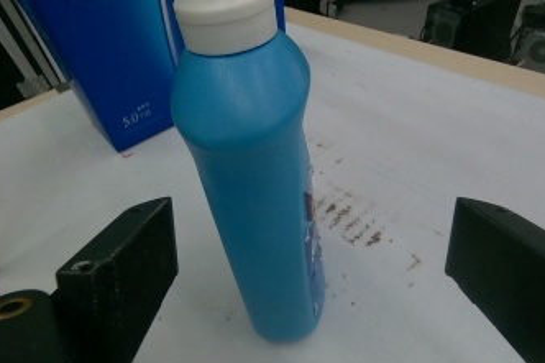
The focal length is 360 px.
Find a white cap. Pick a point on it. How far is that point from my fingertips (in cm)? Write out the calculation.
Where the fingertips would meet: at (306, 217), depth ≈ 11.2 cm
White cap: at (227, 27), depth ≈ 10.9 cm
Forward = object depth − fingertip depth = 10.9 − 11.2 = -0.3 cm
Right of the fingertips ≈ -2.4 cm
Down from the fingertips ≈ -5.8 cm
Total distance = √(forward² + right² + down²) = √((-0.3)² + (-2.4)² + (-5.8)²) = 6.3 cm
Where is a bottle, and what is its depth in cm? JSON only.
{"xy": [242, 84], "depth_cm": 11.7}
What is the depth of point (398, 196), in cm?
29.6
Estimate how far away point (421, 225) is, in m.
0.271
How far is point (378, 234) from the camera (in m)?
0.271
